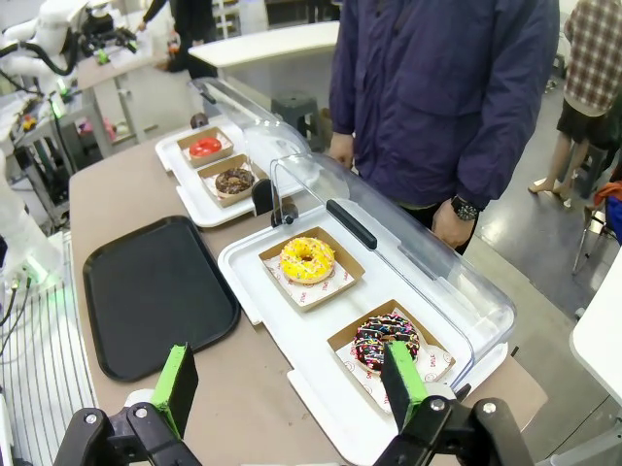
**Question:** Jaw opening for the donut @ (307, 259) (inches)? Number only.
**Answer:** 3.6

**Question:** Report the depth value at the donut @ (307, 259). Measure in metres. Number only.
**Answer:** 0.605

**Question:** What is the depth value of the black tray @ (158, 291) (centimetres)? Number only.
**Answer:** 60.2

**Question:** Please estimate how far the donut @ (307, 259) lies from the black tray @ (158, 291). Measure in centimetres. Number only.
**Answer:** 28.0

